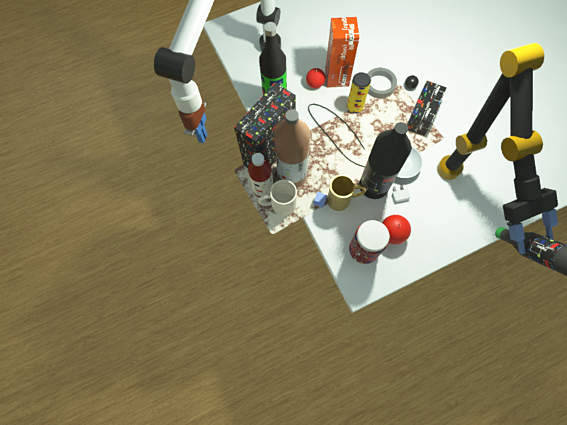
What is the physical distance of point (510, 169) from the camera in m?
1.17

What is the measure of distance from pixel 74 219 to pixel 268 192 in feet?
4.74

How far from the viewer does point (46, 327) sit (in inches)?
75.50

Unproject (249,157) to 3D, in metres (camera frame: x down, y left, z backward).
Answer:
(-0.152, 0.095, -1.104)

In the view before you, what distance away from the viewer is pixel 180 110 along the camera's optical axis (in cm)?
87.8

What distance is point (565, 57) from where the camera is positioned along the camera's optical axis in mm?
1305

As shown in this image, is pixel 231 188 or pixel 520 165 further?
pixel 231 188

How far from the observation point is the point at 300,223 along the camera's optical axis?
2.07 metres

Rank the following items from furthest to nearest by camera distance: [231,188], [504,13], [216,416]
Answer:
1. [231,188]
2. [216,416]
3. [504,13]

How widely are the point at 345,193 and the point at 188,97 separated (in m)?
0.53

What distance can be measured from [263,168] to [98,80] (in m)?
1.89

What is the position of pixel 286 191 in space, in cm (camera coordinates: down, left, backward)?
(-6.0, -0.9, -114.4)

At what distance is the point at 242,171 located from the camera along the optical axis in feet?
3.90

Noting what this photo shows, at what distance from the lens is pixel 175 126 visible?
7.497 feet

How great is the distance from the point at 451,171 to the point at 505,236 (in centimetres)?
24.7

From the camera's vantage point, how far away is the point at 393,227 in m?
1.04

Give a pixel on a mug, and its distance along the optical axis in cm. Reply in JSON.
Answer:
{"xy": [282, 195], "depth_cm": 115.4}

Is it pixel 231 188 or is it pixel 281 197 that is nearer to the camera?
pixel 281 197
